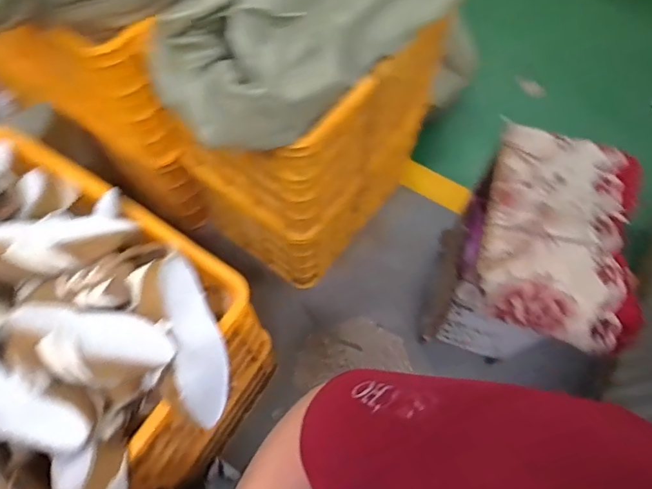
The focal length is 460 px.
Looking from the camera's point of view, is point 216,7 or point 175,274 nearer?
point 175,274

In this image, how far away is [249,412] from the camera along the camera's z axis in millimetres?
1309

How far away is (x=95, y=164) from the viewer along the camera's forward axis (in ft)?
4.416

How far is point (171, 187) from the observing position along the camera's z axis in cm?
132.9

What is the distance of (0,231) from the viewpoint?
0.714 metres

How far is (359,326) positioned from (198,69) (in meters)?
0.864

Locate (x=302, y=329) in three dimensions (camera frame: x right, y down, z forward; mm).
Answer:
(-68, 253, 1375)

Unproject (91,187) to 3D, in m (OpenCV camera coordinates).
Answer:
(-0.435, -0.105, 0.869)

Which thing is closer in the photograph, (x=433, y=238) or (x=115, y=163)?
(x=115, y=163)

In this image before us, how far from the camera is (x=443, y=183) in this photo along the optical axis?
5.188 ft

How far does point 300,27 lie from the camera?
0.780 m

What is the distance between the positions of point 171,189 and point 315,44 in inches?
28.17

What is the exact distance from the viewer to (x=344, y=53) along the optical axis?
957mm

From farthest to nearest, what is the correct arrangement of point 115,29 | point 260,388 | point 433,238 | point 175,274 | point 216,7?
point 433,238
point 260,388
point 115,29
point 216,7
point 175,274

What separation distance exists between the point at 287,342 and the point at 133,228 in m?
0.713

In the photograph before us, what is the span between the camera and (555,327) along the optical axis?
833mm

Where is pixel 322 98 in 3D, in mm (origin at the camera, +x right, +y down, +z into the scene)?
(-5, -263, 836)

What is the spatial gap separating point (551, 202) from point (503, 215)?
11.9 centimetres

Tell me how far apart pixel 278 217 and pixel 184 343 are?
50.5cm

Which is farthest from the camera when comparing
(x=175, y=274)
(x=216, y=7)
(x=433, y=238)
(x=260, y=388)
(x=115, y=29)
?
(x=433, y=238)

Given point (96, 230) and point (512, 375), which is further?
point (512, 375)

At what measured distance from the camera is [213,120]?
2.713ft

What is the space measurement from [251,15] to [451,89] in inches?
38.75
